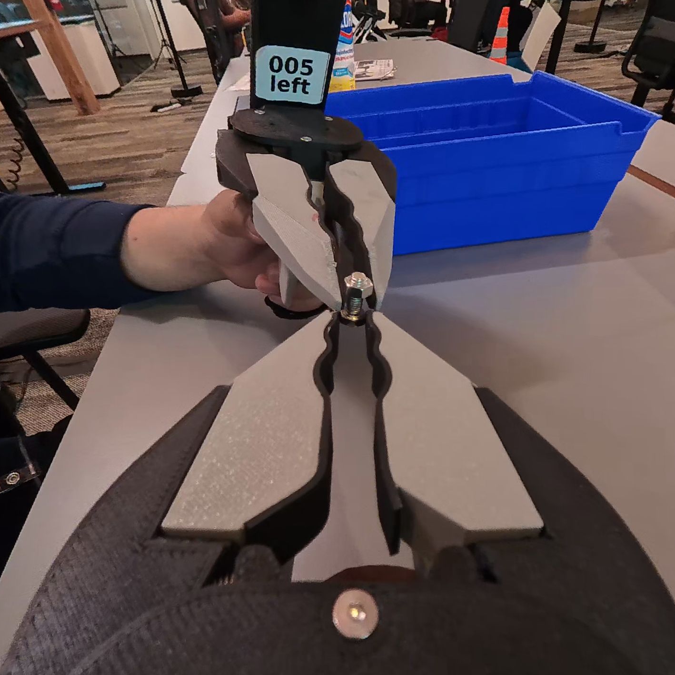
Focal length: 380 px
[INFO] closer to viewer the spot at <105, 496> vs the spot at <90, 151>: the spot at <105, 496>
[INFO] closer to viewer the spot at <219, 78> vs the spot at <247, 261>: the spot at <247, 261>
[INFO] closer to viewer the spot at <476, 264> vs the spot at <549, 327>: the spot at <549, 327>
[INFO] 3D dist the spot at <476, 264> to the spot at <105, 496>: 13.6 inches
